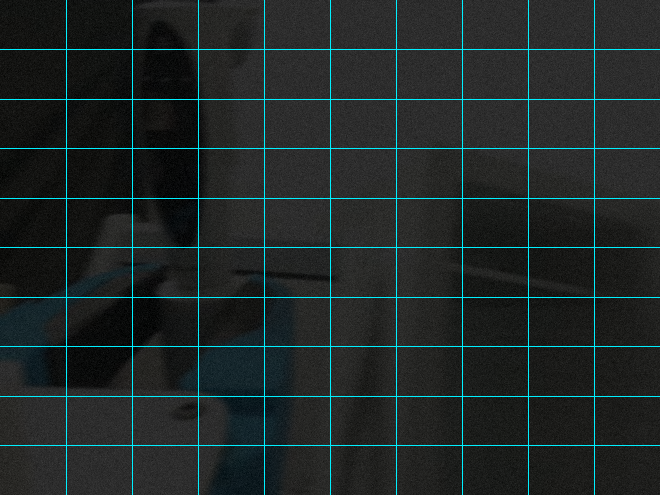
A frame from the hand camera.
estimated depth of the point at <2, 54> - 1088 mm.
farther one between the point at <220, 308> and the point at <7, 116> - The point at <7, 116>.
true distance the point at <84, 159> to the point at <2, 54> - 298 mm.
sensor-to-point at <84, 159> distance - 1259 mm.
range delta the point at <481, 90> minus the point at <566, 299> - 213 mm.
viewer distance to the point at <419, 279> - 429 mm.
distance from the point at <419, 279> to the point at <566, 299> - 268 mm.
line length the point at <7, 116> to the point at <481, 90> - 1093 mm.
